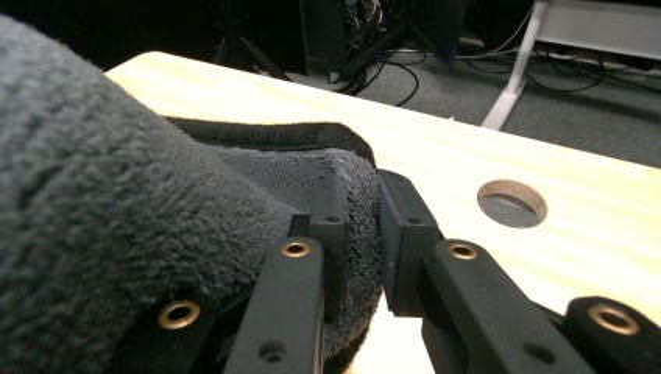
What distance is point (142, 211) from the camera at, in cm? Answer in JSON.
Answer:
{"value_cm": 5.4}
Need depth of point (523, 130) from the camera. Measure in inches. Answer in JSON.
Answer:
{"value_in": 49.6}
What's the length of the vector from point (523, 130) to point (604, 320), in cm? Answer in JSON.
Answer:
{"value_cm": 140.2}
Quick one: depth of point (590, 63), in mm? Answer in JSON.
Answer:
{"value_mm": 1490}
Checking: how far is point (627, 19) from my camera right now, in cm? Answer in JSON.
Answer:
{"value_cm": 107.4}
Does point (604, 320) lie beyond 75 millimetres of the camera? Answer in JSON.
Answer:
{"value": false}
